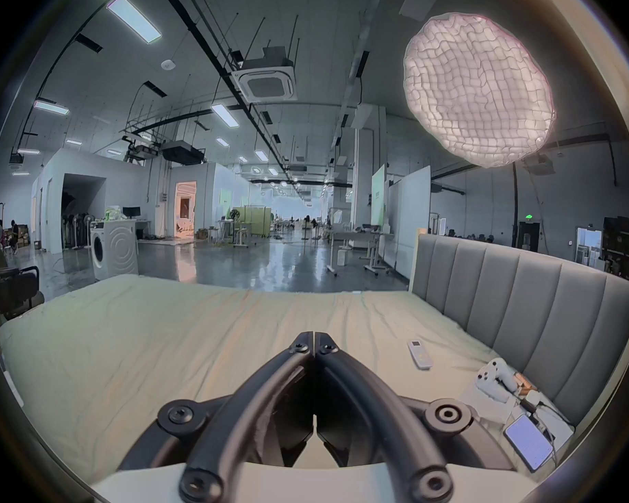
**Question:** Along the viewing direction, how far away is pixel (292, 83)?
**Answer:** 249.1cm.

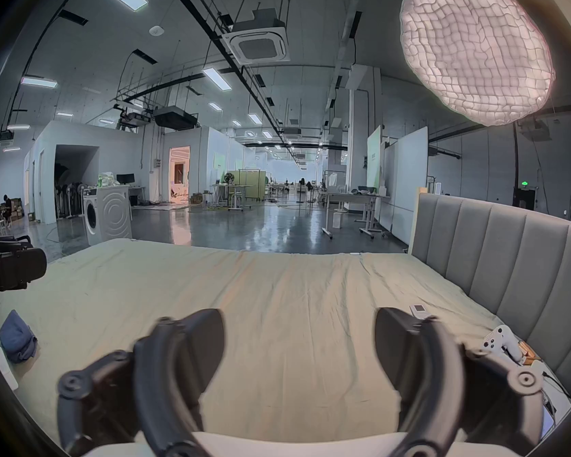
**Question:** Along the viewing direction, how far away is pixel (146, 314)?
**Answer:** 43.0cm.

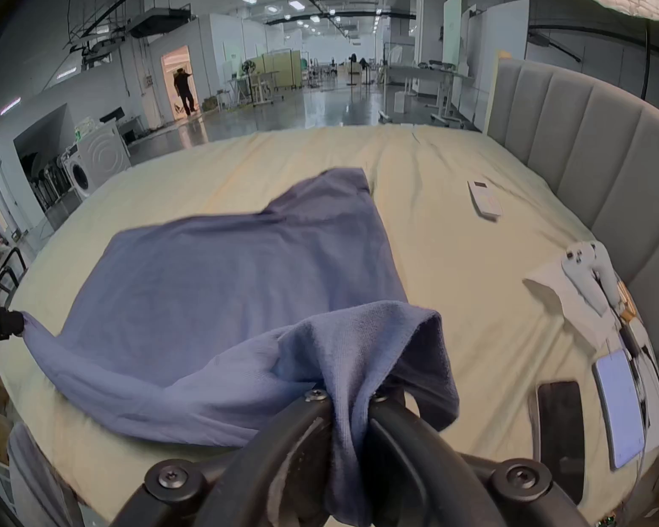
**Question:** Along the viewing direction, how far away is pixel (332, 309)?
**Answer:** 27.6cm.

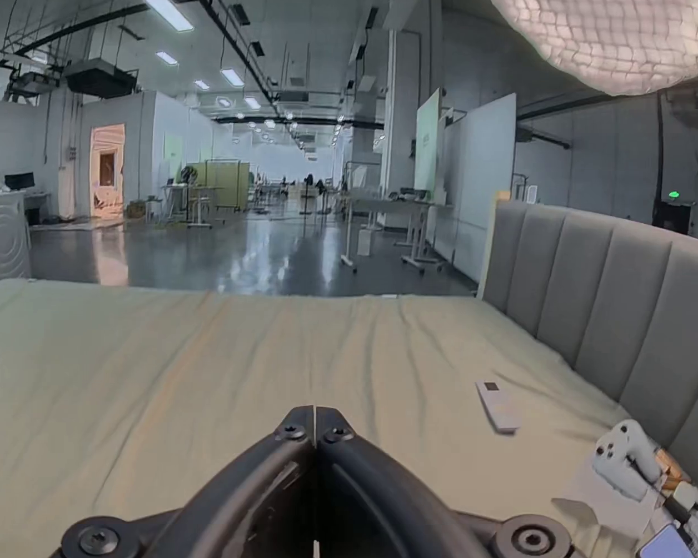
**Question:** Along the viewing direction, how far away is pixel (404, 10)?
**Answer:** 328.4cm.

